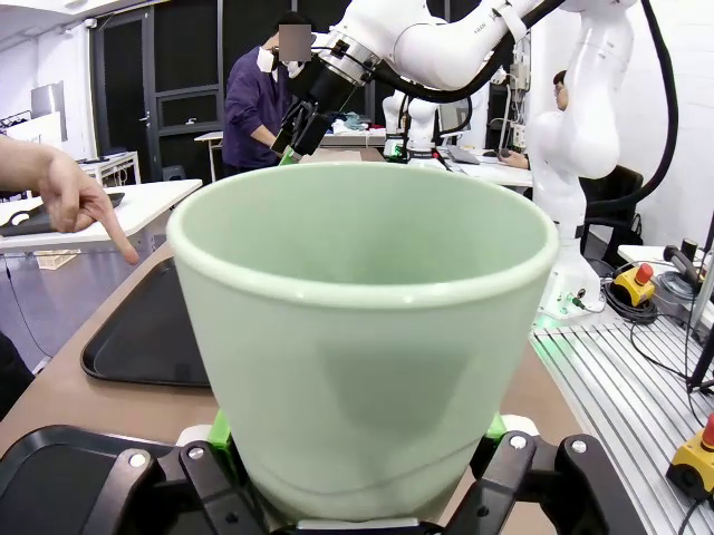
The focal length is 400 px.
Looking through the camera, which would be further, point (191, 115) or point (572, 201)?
point (191, 115)

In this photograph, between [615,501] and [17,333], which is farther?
[17,333]

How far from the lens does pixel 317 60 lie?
0.518 m

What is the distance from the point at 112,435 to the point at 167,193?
3.425ft

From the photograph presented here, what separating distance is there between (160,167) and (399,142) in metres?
3.304

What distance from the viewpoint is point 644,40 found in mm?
2120

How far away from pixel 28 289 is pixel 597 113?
348.6cm

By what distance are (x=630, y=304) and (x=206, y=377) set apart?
0.890m

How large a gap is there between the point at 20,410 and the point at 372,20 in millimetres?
664

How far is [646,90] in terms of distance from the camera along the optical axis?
2.246 meters

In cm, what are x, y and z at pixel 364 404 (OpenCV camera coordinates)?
(0.1, 2.2, 6.5)

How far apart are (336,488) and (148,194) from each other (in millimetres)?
1320

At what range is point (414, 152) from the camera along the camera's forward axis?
1801mm

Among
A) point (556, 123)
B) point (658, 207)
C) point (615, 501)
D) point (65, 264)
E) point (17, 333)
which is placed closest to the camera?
point (615, 501)

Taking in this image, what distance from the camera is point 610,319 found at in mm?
755

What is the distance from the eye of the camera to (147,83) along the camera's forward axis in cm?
395.5

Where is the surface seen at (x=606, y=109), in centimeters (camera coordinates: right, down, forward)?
(44.4, -29.1, 57.6)

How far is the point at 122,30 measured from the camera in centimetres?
364.7

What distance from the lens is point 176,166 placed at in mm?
4396

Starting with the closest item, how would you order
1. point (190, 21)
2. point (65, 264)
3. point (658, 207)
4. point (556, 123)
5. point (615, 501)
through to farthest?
point (615, 501) < point (556, 123) < point (658, 207) < point (65, 264) < point (190, 21)

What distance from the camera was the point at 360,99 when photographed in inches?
175.42

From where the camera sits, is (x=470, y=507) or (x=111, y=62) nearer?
(x=470, y=507)

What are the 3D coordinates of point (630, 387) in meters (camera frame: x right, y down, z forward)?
(0.473, 0.194, 0.561)
